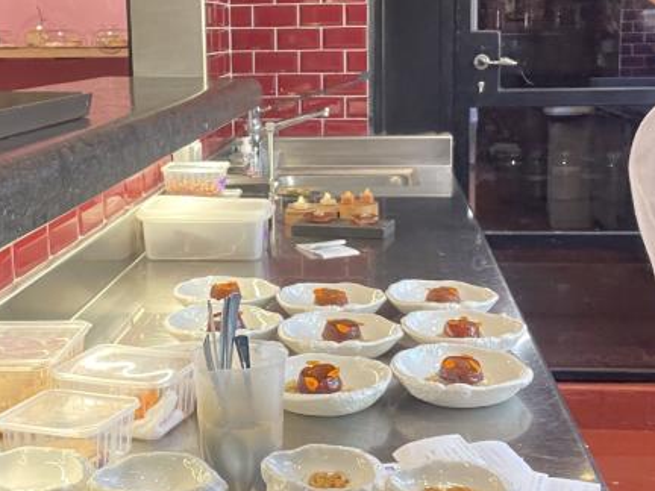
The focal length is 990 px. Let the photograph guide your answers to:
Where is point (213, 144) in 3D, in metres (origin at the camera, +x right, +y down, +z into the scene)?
(-0.45, -0.40, 3.84)

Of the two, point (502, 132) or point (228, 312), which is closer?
point (228, 312)

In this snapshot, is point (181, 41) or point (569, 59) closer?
point (181, 41)

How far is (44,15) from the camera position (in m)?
5.99

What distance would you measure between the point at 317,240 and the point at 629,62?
2.20m

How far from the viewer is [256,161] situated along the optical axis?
3.19 m

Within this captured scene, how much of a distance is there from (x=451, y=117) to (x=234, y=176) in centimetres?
149

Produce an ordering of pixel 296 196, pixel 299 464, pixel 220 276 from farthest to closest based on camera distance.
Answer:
pixel 296 196, pixel 220 276, pixel 299 464

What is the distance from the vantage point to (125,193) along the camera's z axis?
263 cm

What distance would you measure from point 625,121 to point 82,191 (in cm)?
378

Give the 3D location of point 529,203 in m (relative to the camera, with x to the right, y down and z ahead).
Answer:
(0.91, -0.19, 4.51)

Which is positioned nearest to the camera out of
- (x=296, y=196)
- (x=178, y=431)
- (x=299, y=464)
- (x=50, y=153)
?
(x=50, y=153)

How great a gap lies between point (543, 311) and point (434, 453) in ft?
10.2

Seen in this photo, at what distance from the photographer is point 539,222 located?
14.8 ft

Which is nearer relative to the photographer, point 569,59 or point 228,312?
point 228,312

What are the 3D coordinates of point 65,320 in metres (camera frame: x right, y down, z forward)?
(-0.50, 0.14, 1.89)

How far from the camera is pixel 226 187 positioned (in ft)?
10.2

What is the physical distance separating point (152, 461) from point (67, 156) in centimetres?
44

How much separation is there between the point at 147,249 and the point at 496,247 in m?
2.31

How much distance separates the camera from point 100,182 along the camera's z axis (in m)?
1.08

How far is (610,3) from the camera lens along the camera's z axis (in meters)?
4.32

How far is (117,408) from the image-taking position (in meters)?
1.38

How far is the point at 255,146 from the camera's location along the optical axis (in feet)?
10.5
